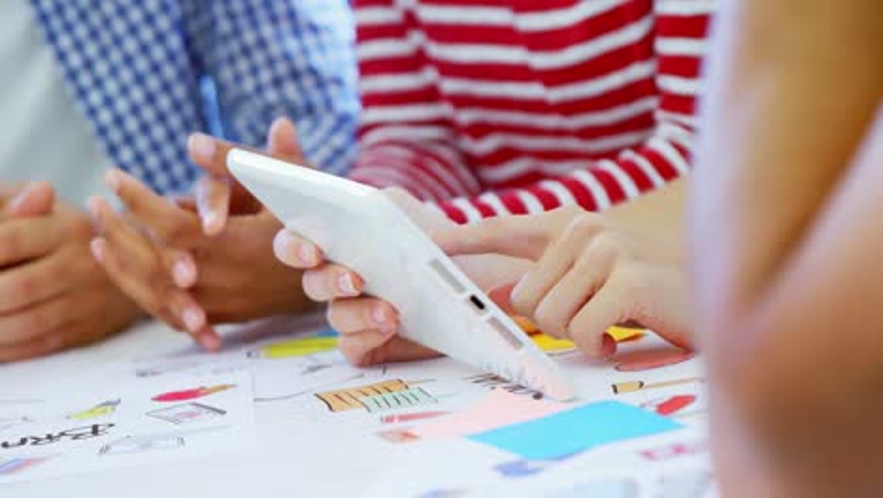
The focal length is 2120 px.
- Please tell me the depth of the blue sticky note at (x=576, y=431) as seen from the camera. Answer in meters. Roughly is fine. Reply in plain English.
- Measured from the camera, the blue sticky note at (x=576, y=431) is 1.01 m away.
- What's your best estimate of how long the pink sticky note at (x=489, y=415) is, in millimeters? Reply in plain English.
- The longest measurement of the pink sticky note at (x=489, y=415) is around 80 mm.
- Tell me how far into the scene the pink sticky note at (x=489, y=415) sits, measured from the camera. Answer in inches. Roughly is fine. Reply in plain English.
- Looking through the camera, the pink sticky note at (x=489, y=415) is about 42 in away.
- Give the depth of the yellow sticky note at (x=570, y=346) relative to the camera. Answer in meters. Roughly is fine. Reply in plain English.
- In camera coordinates, the yellow sticky note at (x=570, y=346) has a depth of 1.19 m.
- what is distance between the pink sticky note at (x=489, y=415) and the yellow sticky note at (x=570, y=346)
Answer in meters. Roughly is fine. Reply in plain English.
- The straight-line distance between the pink sticky note at (x=489, y=415) and the yellow sticky note at (x=570, y=346) is 0.14 m.
